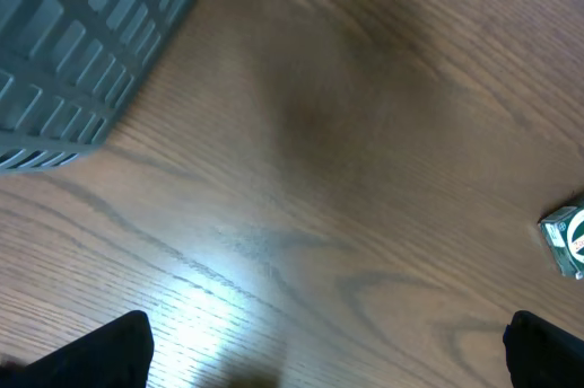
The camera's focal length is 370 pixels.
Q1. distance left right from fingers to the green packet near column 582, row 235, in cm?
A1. 24.8 centimeters right.

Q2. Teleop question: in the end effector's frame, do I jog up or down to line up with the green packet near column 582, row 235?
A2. Down.

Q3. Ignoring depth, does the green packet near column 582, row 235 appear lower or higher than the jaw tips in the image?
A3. Higher.

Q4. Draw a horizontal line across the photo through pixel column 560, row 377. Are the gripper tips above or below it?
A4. Above.

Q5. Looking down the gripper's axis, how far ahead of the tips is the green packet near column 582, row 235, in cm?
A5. ~23.2 centimeters.

